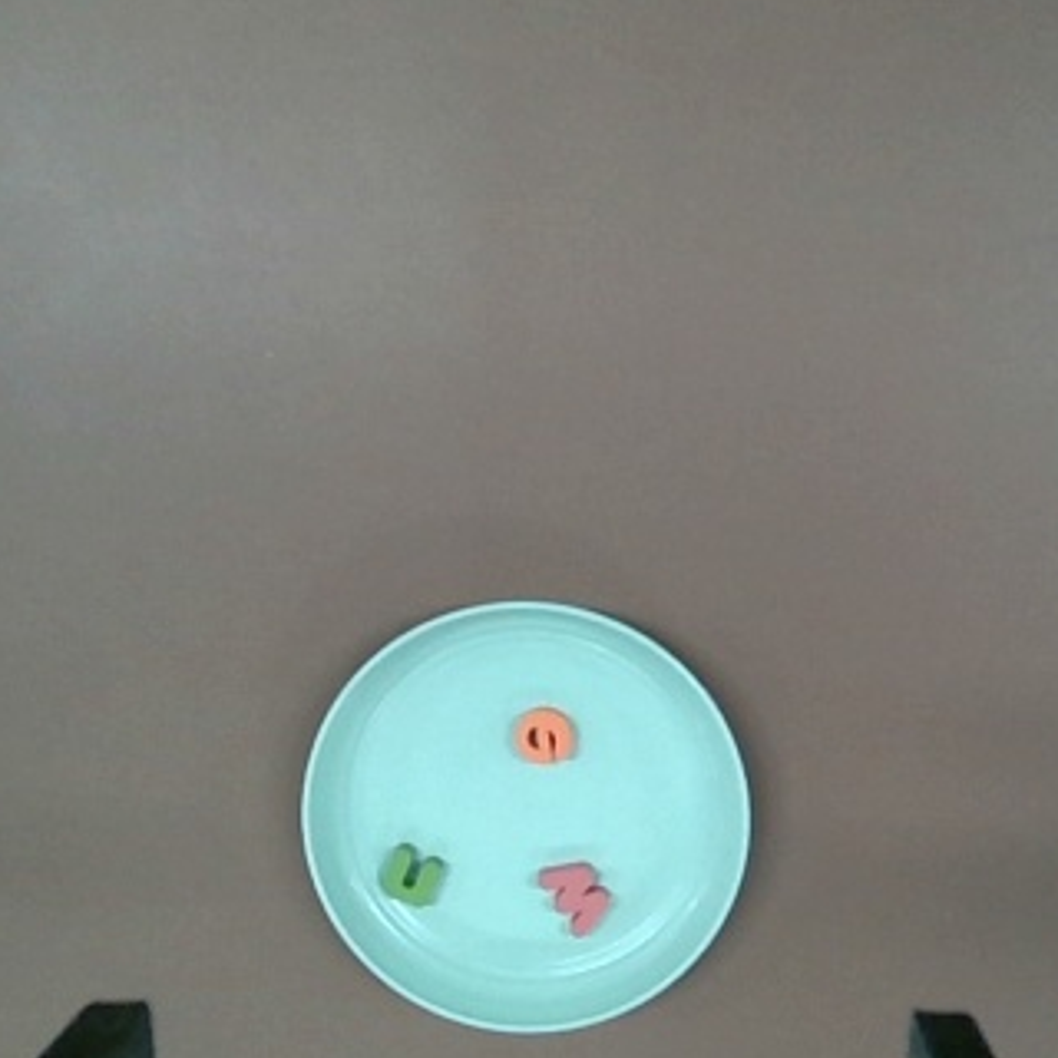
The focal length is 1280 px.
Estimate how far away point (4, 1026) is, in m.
0.616
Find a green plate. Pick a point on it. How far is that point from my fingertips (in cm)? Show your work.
Where the fingertips would meet: at (542, 1039), depth ≈ 16.4 cm
Green plate: at (457, 735), depth ≈ 58.1 cm
Forward = object depth - fingertip depth = 58.1 - 16.4 = 41.7 cm
Right of the fingertips ≈ -6.6 cm
Down from the fingertips ≈ 1.4 cm
Straight-line distance = sqrt(forward^2 + right^2 + down^2) = sqrt(41.7^2 + (-6.6)^2 + 1.4^2) = 42.2 cm
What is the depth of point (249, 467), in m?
0.574
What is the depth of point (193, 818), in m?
0.598
